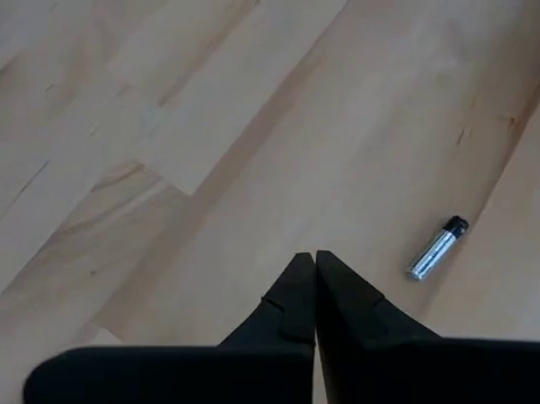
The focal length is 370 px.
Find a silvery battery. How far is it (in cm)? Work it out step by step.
Position in the image: (436, 251)
Edges: (412, 277), (462, 219)
Span in the image = √((462 − 412)² + (277 − 219)²) = 77 px
Actual span ≈ 4.3 cm
Depth = focal length × actual span ÷ span in the image = 370 × 4.3 ÷ 77 = 20.7 cm
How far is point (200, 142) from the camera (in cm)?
21.1
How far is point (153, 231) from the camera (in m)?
0.20
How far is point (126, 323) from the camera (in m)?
0.18
